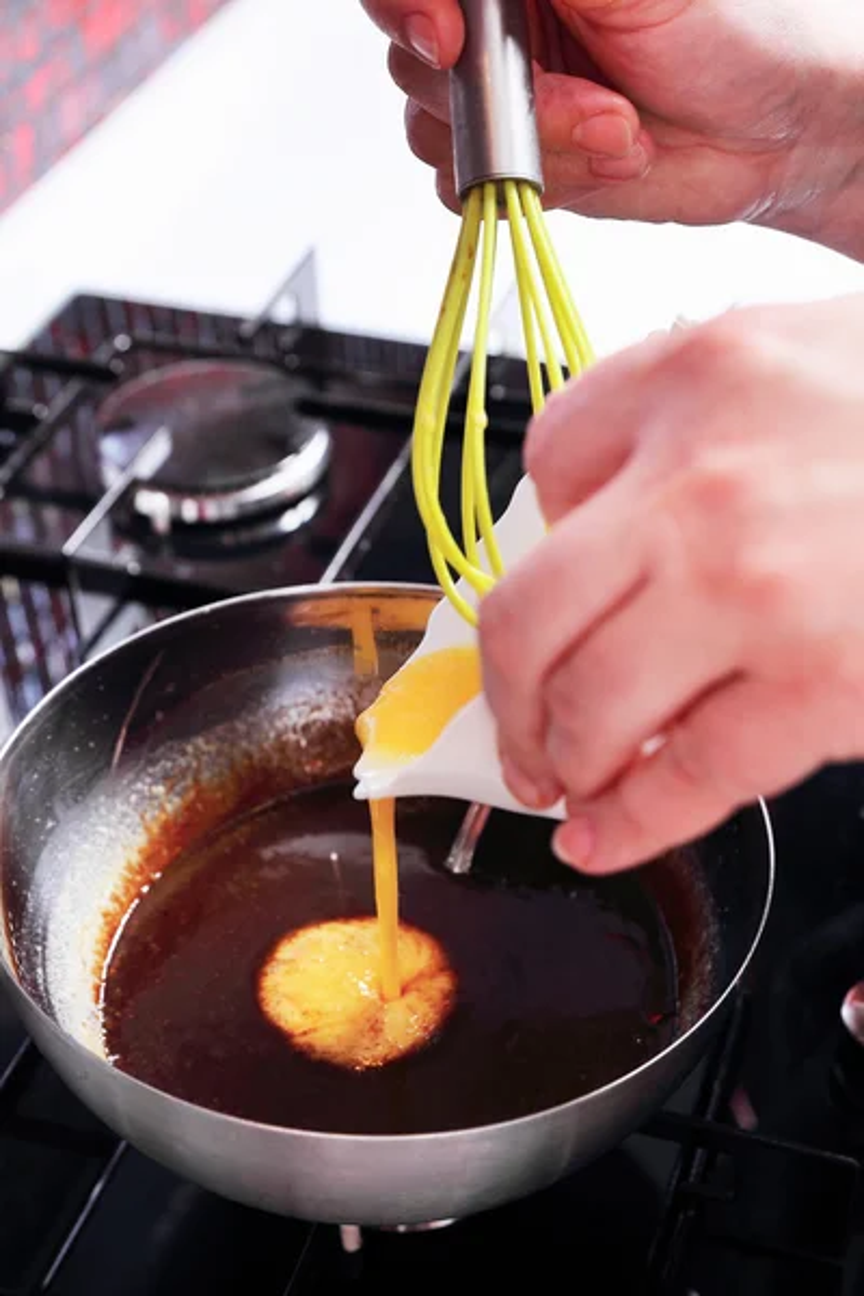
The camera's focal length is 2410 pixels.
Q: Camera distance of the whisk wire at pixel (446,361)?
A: 57.3 centimetres.
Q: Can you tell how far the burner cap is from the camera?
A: 85.8 centimetres.
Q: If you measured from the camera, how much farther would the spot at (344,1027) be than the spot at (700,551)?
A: 19.3 centimetres.
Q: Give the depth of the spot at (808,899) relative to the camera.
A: 71.2 centimetres.
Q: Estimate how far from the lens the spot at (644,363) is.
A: 49.7 centimetres.
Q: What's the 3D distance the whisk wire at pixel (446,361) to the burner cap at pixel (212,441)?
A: 29.7 centimetres.
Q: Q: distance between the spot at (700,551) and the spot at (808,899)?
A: 26.8 centimetres.
